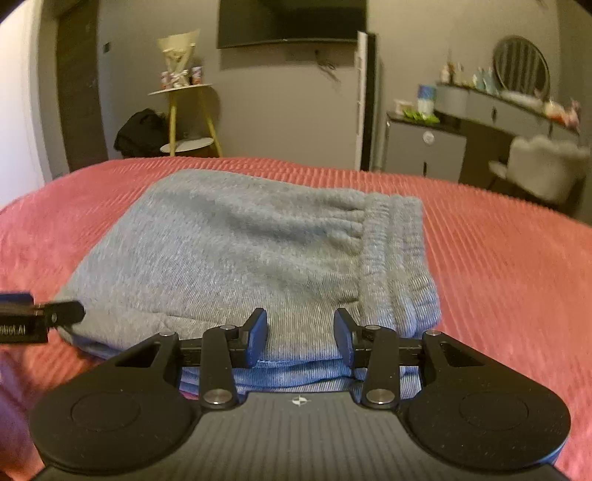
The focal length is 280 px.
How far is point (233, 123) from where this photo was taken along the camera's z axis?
81.84 inches

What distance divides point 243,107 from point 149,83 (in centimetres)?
101.7

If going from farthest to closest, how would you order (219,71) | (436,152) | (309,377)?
1. (219,71)
2. (436,152)
3. (309,377)

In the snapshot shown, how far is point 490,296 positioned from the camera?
262mm

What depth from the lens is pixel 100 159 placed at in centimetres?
244.0

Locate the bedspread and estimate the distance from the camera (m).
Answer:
(499, 278), 0.289 m

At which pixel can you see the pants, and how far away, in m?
[241,241], 0.246 m

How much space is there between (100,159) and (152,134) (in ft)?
3.989

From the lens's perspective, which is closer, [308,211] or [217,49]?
[308,211]

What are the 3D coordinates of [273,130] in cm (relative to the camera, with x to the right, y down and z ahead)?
(-19.9, -97.5, 204.0)

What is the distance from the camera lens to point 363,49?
4.209 ft

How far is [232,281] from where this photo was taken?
0.680ft

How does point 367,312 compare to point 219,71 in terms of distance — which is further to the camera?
point 219,71

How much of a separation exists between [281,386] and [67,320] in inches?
6.53

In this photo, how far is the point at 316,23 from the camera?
1428 mm

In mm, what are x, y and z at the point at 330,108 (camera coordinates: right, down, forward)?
(235, -1069, 1845)

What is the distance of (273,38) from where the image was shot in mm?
1551

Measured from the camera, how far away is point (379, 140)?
1.661 m

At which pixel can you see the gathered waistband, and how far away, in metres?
[392, 244], 0.214 metres

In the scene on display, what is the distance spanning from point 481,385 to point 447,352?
0.025 metres
